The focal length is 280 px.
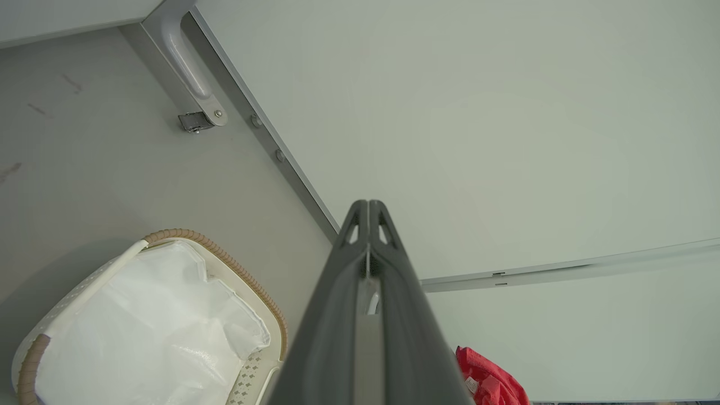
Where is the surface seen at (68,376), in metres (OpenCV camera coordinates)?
(-0.311, 0.198, 0.262)

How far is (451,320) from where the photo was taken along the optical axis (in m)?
1.017

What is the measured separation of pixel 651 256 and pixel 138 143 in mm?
1177

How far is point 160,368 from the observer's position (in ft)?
1.179

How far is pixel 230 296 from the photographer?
1.433 feet

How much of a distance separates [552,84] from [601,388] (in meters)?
1.432

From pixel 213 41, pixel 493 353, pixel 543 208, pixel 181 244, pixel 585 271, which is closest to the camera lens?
pixel 181 244

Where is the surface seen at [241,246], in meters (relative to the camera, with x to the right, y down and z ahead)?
(-0.267, 0.122, 0.601)

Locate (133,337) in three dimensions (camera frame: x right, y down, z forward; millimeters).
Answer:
(-303, 194, 343)

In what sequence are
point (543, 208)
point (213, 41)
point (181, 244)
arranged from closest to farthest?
1. point (181, 244)
2. point (213, 41)
3. point (543, 208)

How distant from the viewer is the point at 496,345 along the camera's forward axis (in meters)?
1.058

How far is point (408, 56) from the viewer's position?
1.706 ft

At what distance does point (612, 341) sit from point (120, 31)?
63.76 inches

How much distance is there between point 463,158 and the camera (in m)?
0.622

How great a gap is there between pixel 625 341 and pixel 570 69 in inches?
40.02

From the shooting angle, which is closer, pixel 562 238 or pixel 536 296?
pixel 562 238

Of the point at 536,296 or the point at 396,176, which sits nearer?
the point at 396,176

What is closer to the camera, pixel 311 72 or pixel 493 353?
pixel 311 72

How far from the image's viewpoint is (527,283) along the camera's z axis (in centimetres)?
82.9

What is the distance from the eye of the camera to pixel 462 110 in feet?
1.836

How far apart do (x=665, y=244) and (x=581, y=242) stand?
7.42 inches

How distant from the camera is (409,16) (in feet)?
1.574

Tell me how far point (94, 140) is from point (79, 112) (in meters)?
0.046
